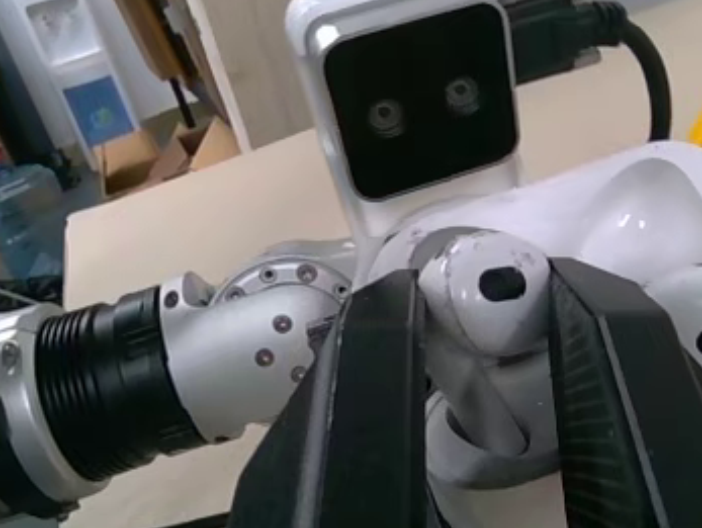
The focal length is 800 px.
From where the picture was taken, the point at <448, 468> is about 10.7cm away.
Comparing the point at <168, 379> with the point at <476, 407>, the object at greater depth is the point at <168, 379>.
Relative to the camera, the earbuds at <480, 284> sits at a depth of 9.4cm.
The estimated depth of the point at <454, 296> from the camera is 9.4cm.
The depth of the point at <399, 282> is 9.1cm.
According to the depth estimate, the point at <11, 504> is 25.9cm from the camera.
